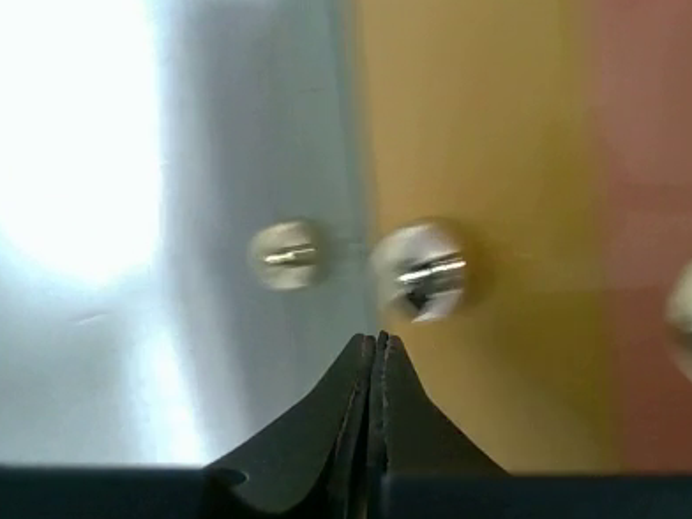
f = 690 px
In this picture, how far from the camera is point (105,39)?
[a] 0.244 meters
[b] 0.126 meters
a
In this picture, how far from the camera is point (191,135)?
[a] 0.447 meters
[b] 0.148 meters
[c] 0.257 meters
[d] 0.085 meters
c
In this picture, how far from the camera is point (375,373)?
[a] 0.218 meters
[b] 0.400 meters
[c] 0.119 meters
c
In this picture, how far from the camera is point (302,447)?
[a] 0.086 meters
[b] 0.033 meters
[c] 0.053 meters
a
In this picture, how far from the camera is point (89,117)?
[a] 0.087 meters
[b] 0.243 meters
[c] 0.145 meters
b
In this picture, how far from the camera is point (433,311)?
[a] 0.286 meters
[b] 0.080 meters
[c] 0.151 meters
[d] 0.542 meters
c
